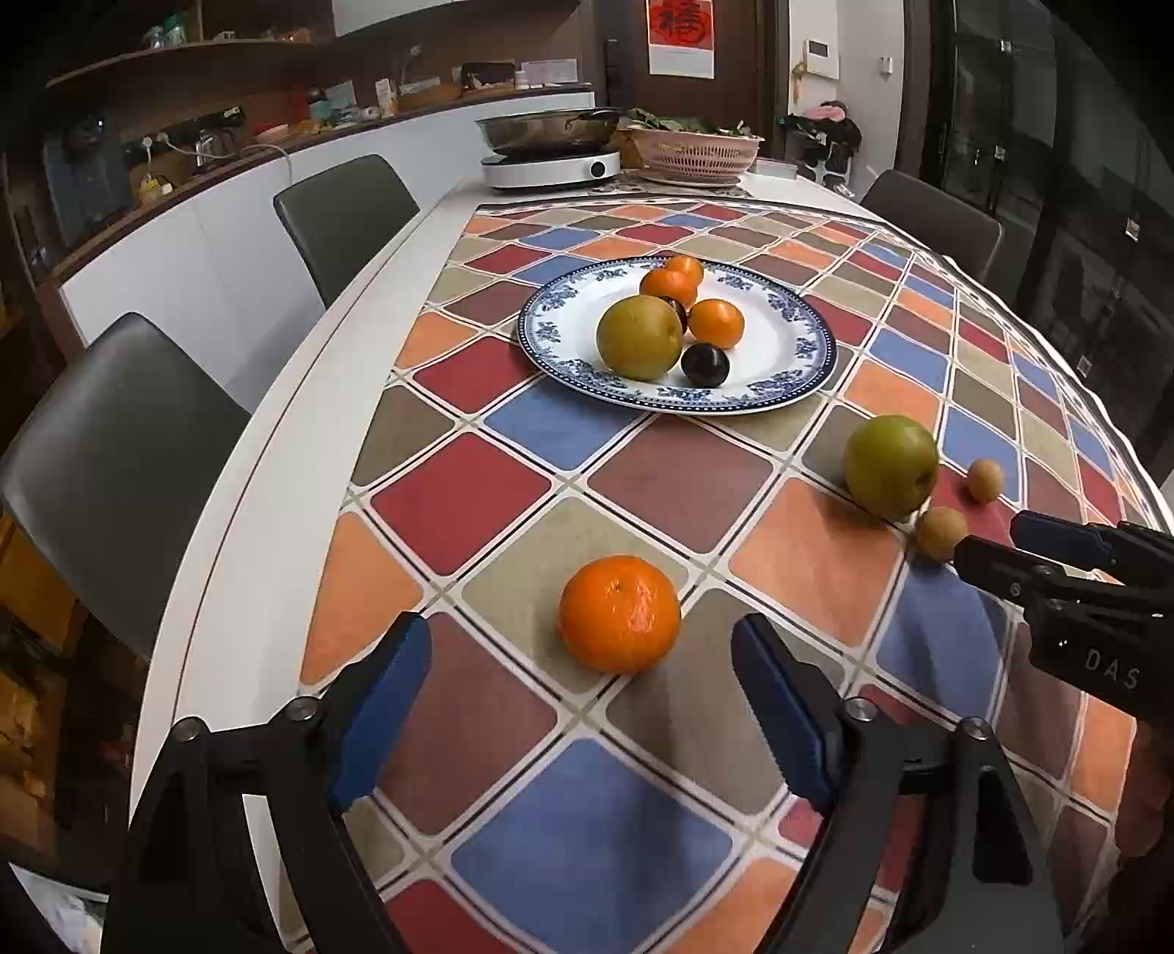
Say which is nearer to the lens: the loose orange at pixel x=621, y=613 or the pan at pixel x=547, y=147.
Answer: the loose orange
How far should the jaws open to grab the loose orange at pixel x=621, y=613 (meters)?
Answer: 0.040 m
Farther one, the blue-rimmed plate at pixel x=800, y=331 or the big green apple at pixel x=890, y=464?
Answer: the blue-rimmed plate
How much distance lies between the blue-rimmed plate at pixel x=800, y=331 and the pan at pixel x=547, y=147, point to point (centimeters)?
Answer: 58.2 cm
